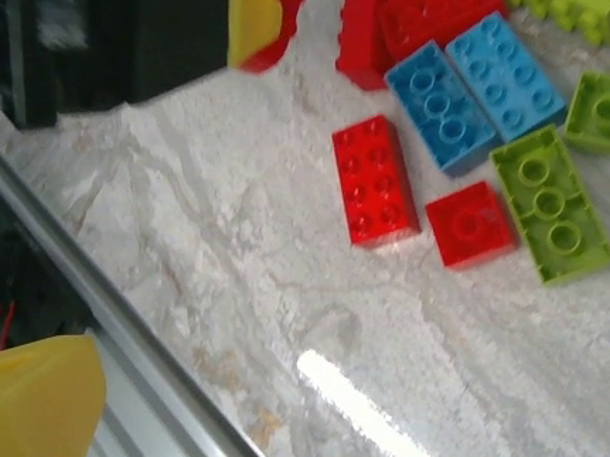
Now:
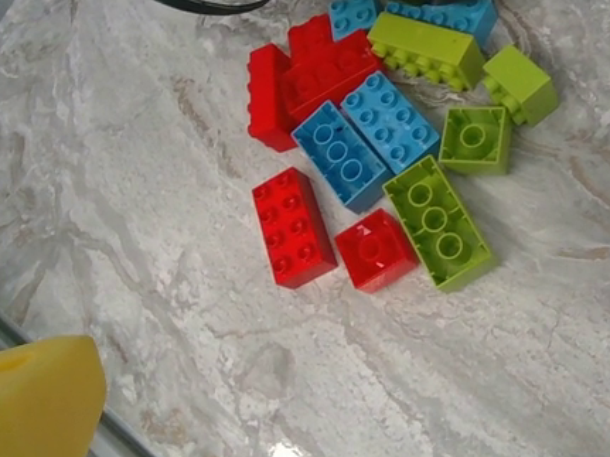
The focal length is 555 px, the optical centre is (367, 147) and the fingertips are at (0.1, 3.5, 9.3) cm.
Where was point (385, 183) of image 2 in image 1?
[493, 150]
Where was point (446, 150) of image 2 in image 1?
[573, 123]
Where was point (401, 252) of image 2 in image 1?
[503, 234]
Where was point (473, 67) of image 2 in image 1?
out of view
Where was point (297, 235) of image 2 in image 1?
[382, 194]
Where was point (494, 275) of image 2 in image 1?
[609, 275]
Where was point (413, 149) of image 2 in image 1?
[531, 115]
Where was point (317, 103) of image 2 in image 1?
[419, 43]
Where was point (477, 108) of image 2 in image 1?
out of view
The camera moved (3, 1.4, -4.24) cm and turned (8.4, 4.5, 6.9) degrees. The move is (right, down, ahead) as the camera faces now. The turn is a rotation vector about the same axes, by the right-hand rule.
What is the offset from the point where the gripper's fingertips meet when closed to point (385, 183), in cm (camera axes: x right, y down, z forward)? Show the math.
Same point in image 1: (493, 150)
Lens distortion: small
With the camera's turn undone = (493, 150) rotated by (-8.4, -4.5, -6.9) degrees = (453, 219)
Disparity in x = 453 - 385 = 68 px
Pixels from centre = 453 - 367 = 86 px
Depth = (focal length · move right - pixels from centre · move ahead) / disparity = (555 · 3 - 86 · (-4.24)) / 68 = (1665 - (-364.64)) / 68 = 2029.64 / 68 = 29.8 cm
Right of the camera = (x - centre x) · depth / focal length = (385 - 367) · 29.8 / 555 = 1.0 cm
Down from the camera = (y - centre y) · depth / focal length = (183 - 147) · 29.8 / 555 = 1.9 cm
From the fingertips = (right, down, depth) - fingertips = (1.0, 1.9, 29.8) - (0.1, 3.5, 9.3) = (0.9, -1.6, 20.5) cm
If I closed now, would that point be between the fingertips? no
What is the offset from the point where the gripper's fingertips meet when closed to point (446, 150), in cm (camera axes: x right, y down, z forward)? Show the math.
Same point in image 1: (573, 123)
Lens distortion: small
With the camera's turn undone = (573, 123) rotated by (-8.4, -4.5, -6.9) degrees = (526, 183)
Disparity in x = 526 - 446 = 80 px
Pixels from centre = 526 - 367 = 159 px
Depth = (focal length · move right - pixels from centre · move ahead) / disparity = (555 · 3 - 159 · (-4.24)) / 80 = (1665 - (-674.16)) / 80 = 2339.16 / 80 = 29.2 cm
Right of the camera = (x - centre x) · depth / focal length = (446 - 367) · 29.2 / 555 = 4.2 cm
Down from the camera = (y - centre y) · depth / focal length = (150 - 147) · 29.2 / 555 = 0.2 cm
From the fingertips = (right, down, depth) - fingertips = (4.2, 0.2, 29.2) - (0.1, 3.5, 9.3) = (4.1, -3.3, 19.9) cm
If I closed now, would that point be between the fingertips? no
